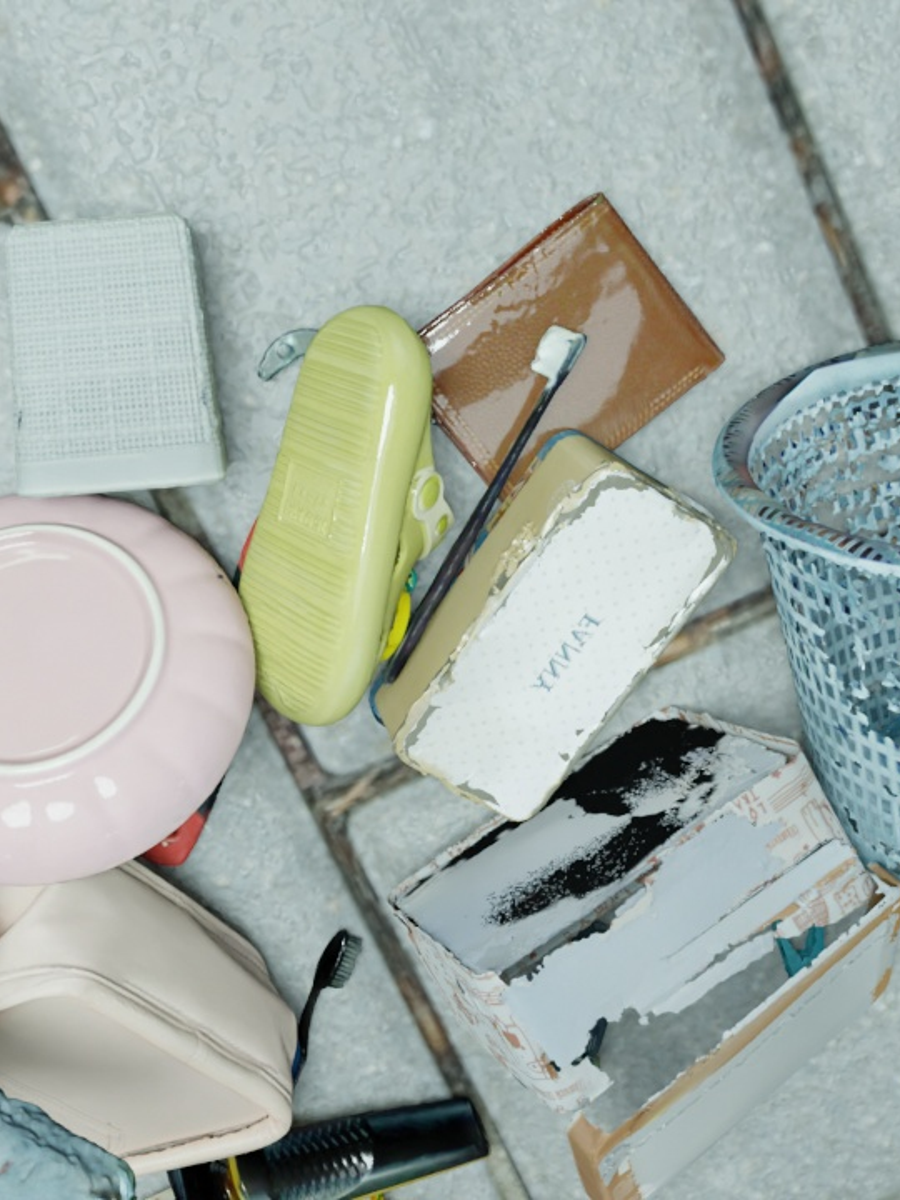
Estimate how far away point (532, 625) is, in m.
0.672
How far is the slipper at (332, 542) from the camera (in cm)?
67.8
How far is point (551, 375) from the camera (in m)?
0.684
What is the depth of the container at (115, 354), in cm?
67.3
